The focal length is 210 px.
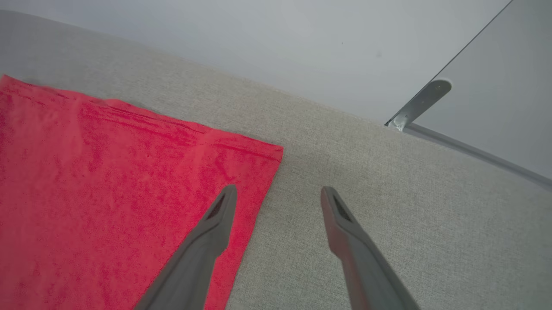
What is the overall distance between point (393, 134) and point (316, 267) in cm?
18.1

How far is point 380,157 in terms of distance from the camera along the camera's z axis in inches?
9.49

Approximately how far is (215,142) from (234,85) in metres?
0.094

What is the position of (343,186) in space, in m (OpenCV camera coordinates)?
(0.070, 0.016, 0.224)

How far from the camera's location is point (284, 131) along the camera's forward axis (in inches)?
9.92

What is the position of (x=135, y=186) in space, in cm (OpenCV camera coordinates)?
(-15.0, 1.6, 22.3)

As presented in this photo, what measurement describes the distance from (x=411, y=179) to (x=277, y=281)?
0.580ft

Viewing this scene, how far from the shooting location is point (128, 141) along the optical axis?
243mm

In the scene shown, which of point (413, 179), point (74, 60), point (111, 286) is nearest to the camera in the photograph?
point (111, 286)

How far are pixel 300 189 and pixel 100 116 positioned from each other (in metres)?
0.256

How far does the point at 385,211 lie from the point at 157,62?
1.136ft

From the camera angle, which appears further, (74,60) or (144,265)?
(74,60)

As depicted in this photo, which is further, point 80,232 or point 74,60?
point 74,60

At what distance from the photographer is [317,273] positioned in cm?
19.3

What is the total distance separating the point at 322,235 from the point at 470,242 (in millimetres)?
150

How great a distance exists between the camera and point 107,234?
0.669ft

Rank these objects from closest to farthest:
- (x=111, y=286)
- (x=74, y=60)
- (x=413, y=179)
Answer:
(x=111, y=286) → (x=413, y=179) → (x=74, y=60)

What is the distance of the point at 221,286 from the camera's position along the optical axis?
18.9cm

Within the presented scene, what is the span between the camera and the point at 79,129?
0.247 m

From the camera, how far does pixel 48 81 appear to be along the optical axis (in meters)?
0.279

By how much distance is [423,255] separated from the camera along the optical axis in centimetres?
20.0

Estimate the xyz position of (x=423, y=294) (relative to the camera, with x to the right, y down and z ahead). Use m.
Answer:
(0.134, 0.112, 0.188)

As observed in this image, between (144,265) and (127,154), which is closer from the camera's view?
(144,265)
